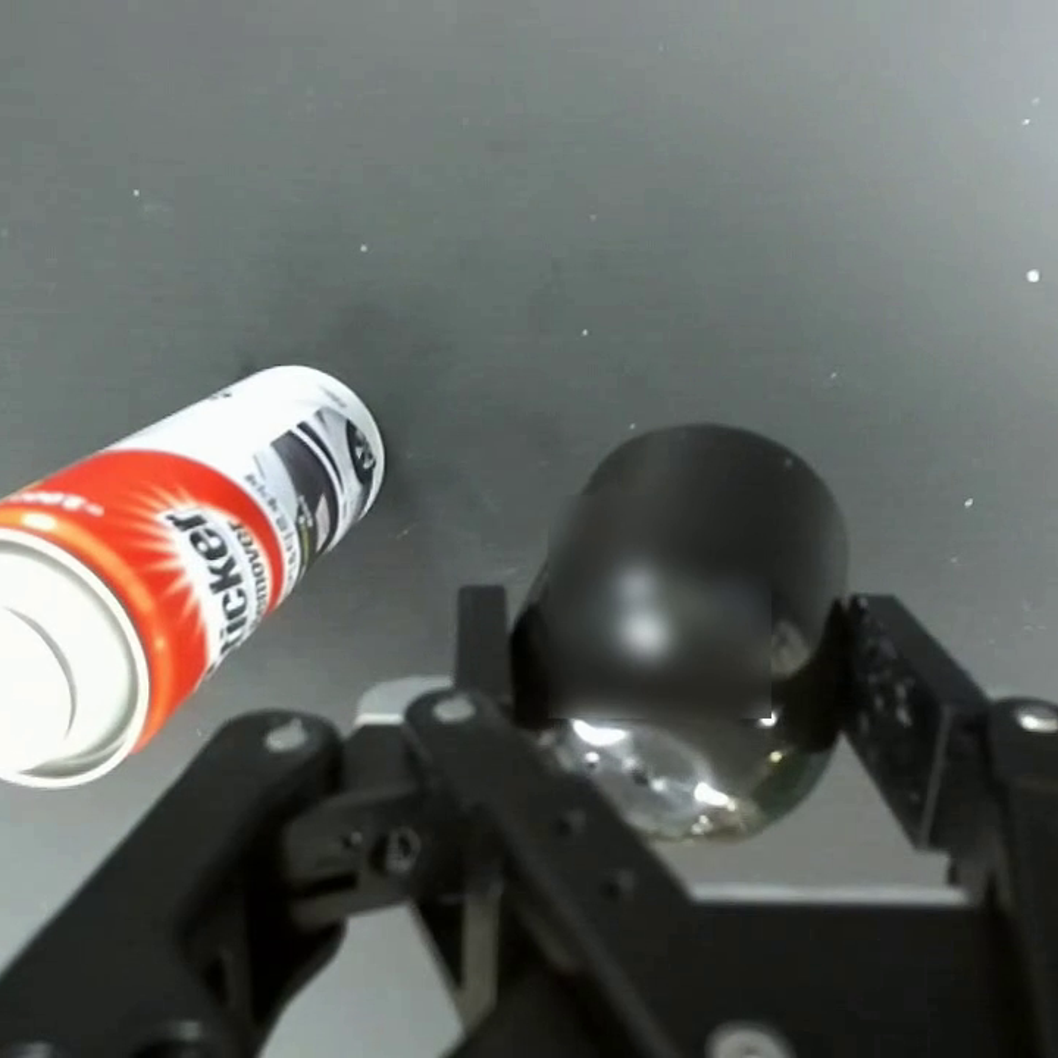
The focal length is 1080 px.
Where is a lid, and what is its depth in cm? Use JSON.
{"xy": [695, 589], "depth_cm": 15.1}
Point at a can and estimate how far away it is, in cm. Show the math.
Location: (171, 559)
Edges: (72, 465), (187, 697)
Size in pixels = √((187 - 72)² + (697 - 465)²) = 259 px
Actual size ≈ 5.1 cm
Distance = focal length × actual size / size in pixels = 1080 × 5.1 / 259 = 21.3 cm
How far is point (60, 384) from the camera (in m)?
0.335
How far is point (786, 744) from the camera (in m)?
0.154
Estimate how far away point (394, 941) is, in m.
0.389
